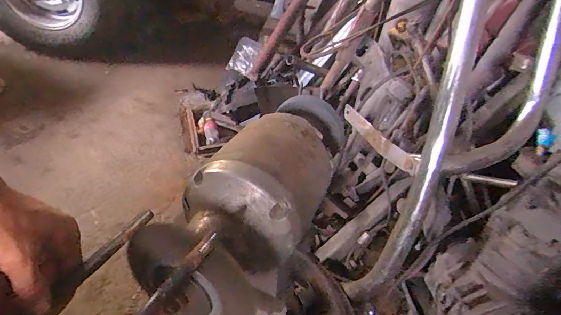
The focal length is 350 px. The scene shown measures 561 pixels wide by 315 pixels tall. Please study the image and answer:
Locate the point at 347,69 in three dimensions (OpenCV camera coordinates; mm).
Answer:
(302, -392, 1564)

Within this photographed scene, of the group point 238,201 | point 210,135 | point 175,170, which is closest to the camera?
point 238,201

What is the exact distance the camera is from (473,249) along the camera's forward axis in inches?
34.65

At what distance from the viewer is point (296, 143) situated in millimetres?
466

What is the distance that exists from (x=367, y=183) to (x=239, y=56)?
48.82 inches

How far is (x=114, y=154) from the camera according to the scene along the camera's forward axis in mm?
1391

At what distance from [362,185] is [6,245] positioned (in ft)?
3.406

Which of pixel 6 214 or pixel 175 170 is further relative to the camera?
pixel 175 170

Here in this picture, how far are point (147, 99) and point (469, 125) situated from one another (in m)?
1.532

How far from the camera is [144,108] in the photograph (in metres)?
1.717

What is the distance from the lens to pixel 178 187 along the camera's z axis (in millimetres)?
1285

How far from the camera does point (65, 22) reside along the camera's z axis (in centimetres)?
197.1

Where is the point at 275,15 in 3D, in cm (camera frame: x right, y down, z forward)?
(-2.8, -77.3, 190.1)

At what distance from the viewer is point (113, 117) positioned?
1.606 meters

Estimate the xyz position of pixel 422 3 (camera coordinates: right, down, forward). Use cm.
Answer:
(47.9, -52.0, 117.7)

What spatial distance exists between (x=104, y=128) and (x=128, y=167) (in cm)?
31.3

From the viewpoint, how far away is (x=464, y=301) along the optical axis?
0.773m

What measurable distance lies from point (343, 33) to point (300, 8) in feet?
1.660

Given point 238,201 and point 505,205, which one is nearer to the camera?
point 238,201

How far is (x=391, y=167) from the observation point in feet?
2.979

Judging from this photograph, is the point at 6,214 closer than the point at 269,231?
Yes

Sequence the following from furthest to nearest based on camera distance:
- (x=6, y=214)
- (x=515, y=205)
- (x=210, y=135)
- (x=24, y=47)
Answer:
(x=24, y=47) > (x=210, y=135) > (x=515, y=205) > (x=6, y=214)

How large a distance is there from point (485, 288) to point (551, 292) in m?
0.113
